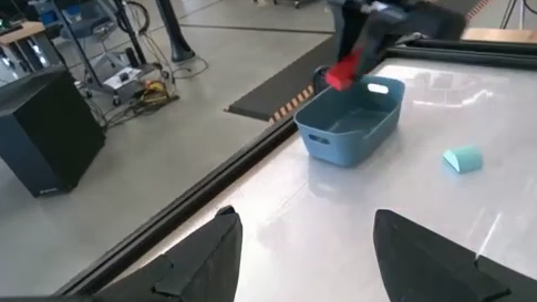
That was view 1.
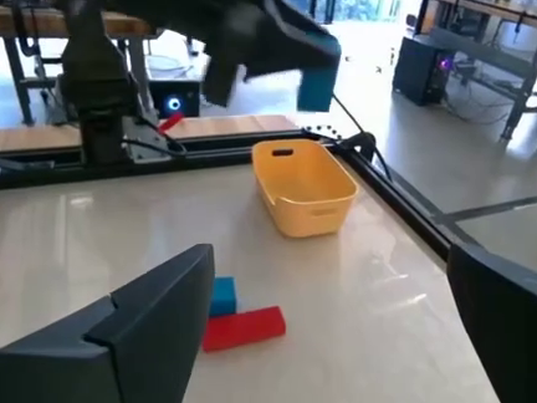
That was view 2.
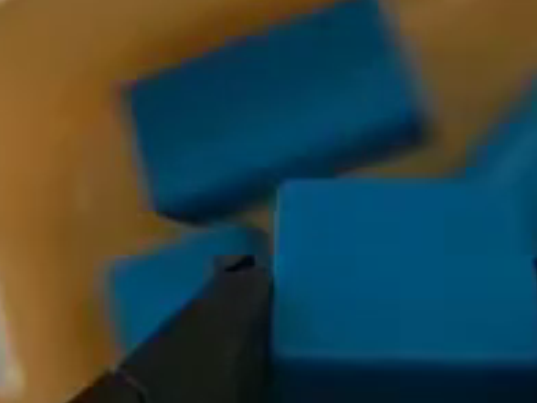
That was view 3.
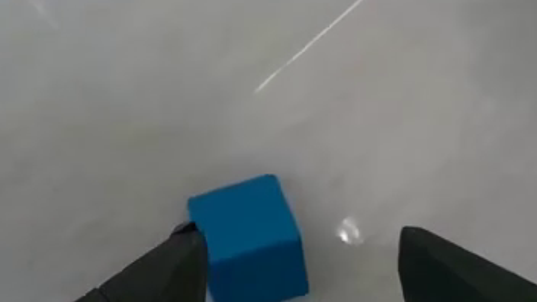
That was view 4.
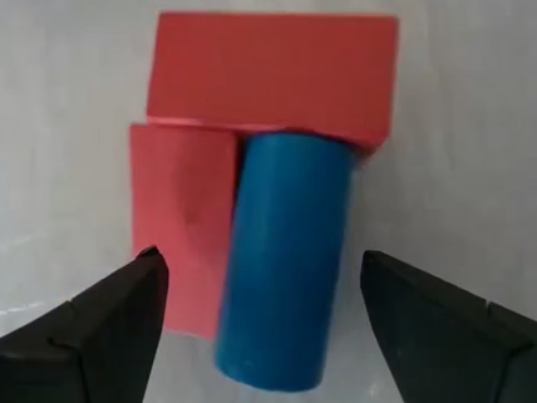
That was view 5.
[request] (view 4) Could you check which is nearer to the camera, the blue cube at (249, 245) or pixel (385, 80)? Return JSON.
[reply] {"value": "blue cube at (249, 245)"}
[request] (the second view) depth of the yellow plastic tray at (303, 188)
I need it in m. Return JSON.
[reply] {"value_m": 0.57}
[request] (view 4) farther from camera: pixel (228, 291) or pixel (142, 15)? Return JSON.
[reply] {"value": "pixel (142, 15)"}
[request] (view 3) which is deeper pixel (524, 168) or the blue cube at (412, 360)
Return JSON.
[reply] {"value": "pixel (524, 168)"}
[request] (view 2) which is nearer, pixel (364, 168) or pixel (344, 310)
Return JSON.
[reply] {"value": "pixel (344, 310)"}
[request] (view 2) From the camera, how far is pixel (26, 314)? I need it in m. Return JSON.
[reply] {"value_m": 0.38}
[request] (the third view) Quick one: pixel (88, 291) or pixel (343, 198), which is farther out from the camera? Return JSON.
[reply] {"value": "pixel (88, 291)"}
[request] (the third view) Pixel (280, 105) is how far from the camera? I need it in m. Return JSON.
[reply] {"value_m": 0.20}
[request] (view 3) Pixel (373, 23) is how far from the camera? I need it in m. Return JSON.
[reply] {"value_m": 0.20}
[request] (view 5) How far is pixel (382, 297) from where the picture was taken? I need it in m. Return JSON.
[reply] {"value_m": 0.10}
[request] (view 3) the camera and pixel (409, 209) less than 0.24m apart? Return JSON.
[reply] {"value": true}
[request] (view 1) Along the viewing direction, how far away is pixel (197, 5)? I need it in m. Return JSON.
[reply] {"value_m": 5.36}
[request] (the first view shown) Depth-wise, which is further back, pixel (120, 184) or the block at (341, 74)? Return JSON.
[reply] {"value": "pixel (120, 184)"}
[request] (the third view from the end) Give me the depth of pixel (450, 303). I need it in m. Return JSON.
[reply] {"value_m": 0.10}
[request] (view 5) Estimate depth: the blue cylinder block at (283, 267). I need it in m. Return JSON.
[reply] {"value_m": 0.10}
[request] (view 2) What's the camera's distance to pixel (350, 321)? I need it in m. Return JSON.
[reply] {"value_m": 0.39}
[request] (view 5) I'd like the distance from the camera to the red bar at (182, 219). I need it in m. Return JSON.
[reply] {"value_m": 0.12}
